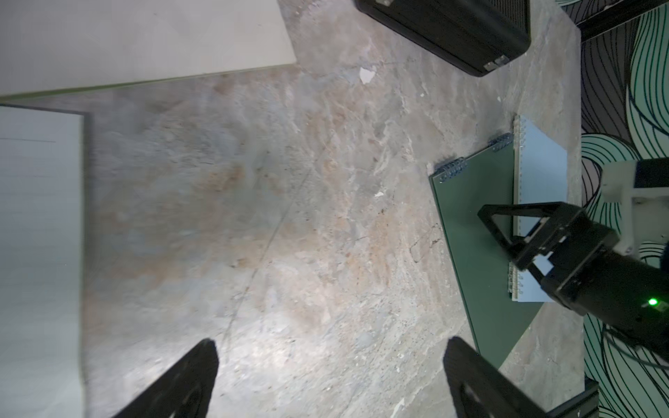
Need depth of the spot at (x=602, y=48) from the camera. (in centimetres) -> 51.9 cm.
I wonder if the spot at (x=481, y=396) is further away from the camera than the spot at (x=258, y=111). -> No.
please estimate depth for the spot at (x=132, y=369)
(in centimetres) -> 14.4 cm.
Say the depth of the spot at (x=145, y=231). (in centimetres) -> 15.0 cm.
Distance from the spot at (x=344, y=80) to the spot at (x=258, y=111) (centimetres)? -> 9.1 cm.
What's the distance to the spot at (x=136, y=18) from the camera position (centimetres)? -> 15.2 cm.
